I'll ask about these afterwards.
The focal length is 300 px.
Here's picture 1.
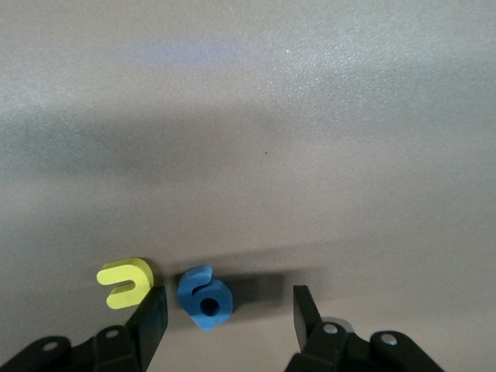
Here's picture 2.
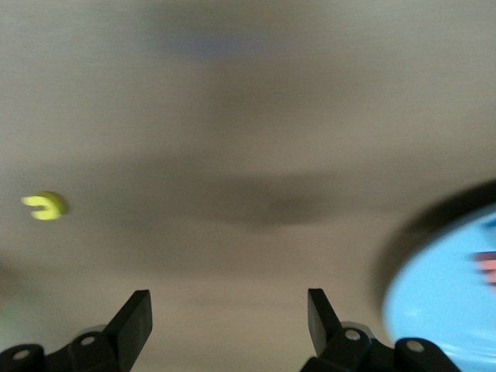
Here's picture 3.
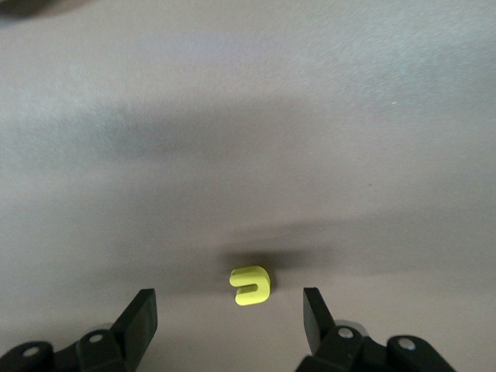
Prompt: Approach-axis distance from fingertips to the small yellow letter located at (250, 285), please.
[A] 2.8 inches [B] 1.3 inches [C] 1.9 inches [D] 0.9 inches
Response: B

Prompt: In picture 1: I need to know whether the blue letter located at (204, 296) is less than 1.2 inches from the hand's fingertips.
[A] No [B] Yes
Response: B

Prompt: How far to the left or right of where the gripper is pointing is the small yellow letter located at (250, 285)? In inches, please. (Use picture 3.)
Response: Right: 0.5 inches.

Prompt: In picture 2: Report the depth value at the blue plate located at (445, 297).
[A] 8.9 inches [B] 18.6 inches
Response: A

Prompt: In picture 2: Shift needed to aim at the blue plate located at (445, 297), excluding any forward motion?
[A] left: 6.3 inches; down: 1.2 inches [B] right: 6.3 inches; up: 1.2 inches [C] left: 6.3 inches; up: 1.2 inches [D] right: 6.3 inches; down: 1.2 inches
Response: D

